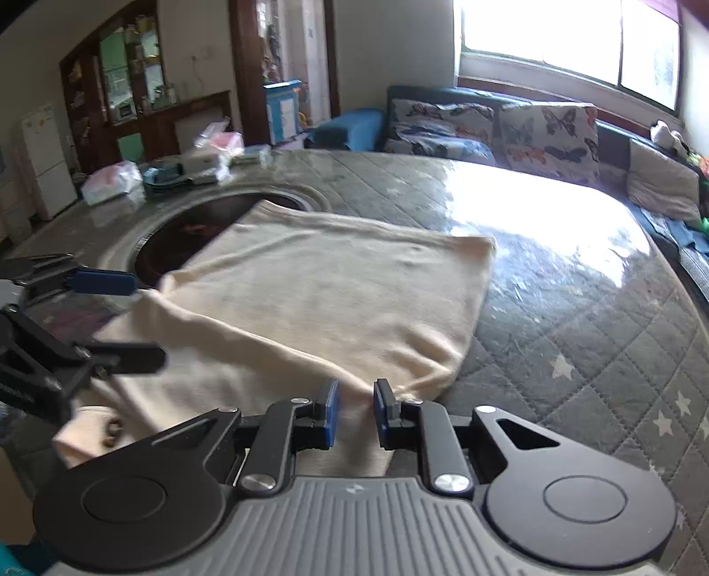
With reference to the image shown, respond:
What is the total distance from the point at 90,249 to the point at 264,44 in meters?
3.80

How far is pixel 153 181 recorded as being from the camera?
1.707 ft

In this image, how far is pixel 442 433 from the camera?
0.07 metres

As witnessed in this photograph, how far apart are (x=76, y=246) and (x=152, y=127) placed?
6.681ft

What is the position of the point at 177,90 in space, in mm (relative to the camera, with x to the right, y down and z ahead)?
(-1577, -1928, 2136)

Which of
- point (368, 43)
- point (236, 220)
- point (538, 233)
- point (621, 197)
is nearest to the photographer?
point (538, 233)

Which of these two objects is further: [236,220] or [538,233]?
[236,220]

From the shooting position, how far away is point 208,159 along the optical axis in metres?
0.52

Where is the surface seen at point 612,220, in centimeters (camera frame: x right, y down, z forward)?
(39.6, -13.4, 37.9)

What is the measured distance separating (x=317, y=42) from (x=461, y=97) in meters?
3.23

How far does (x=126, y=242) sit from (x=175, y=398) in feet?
1.08

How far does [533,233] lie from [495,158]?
5.116ft

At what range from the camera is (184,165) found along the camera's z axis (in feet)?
1.74

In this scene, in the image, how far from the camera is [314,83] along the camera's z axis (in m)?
3.71

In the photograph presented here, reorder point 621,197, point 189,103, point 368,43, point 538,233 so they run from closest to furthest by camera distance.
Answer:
point 538,233, point 621,197, point 368,43, point 189,103

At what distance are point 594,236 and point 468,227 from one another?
187mm

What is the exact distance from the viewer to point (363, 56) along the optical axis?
65.88 inches

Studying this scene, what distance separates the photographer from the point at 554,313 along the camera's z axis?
0.24 metres

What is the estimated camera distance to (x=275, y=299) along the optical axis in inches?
10.15

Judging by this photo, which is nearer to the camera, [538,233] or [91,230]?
[538,233]

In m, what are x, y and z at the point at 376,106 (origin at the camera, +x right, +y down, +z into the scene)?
(0.140, -1.321, 1.868)

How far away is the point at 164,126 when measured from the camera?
71.22 inches

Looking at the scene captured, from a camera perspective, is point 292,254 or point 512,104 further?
point 512,104
